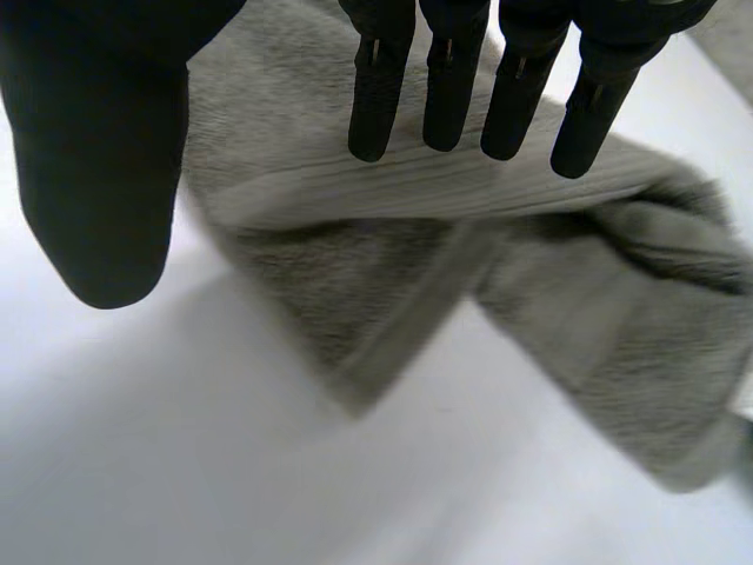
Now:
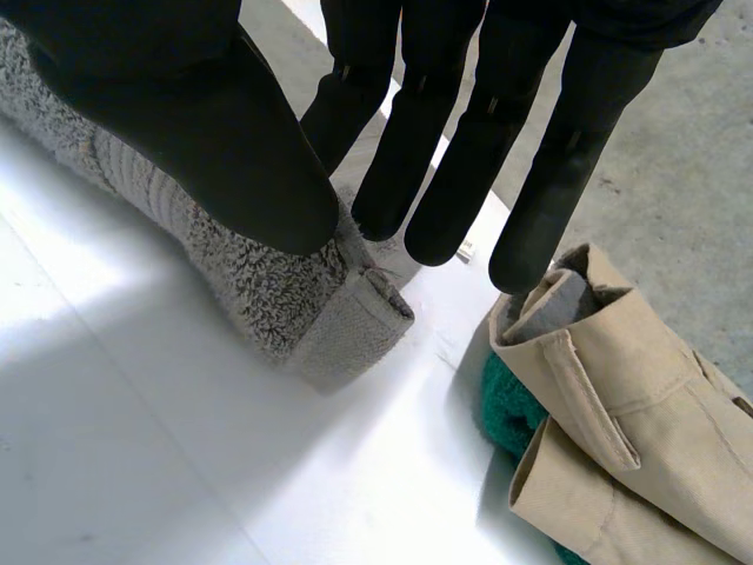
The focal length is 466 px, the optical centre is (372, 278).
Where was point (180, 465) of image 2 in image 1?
[485, 378]
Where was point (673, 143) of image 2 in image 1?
out of view
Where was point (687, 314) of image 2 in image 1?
out of view
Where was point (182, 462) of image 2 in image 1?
[486, 375]
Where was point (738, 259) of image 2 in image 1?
out of view
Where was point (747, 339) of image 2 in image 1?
out of view
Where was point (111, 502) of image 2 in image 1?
[445, 393]
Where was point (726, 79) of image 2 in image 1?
out of view
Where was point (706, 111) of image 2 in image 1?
out of view
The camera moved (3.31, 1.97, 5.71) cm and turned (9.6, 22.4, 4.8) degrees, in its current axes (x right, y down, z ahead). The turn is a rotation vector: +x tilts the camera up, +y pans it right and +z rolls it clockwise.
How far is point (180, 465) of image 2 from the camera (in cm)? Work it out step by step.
Match in image 1: (485, 378)
Lens distortion: small
Without the rotation = (485, 378) rotated by (-9.6, -22.4, -4.8) degrees = (313, 459)
Shift in x = 313 − 180 = 133 px
Pixels from centre = 313 − 372 = -59 px
Depth = (focal length × move right − pixels from centre × move ahead) / shift = (466 × 3.31 − (-59) × 5.71) / 133 = (1542.46 − (-336.89)) / 133 = 1879.35 / 133 = 14.1 cm
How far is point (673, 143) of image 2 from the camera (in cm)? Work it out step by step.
Match in image 1: out of view, so can't triangulate
Depth ≈ 49.7 cm
